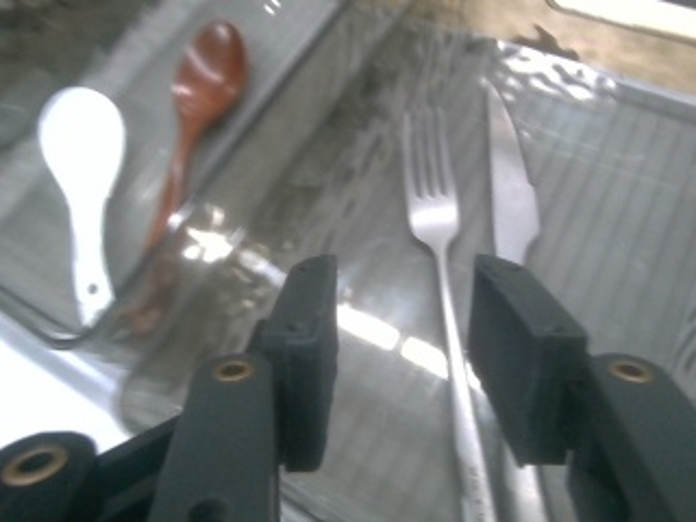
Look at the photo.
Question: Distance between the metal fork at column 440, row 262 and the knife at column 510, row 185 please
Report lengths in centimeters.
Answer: The distance is about 5.1 cm.

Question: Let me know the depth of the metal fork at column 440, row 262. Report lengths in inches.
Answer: Close to 8.5 in.

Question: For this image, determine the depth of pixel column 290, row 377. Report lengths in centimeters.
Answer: It's 7.3 cm away.

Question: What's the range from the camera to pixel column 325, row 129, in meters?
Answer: Around 0.210 m.

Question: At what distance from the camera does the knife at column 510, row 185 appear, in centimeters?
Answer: I'd estimate 22.3 cm.

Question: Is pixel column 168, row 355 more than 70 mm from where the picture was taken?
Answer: yes

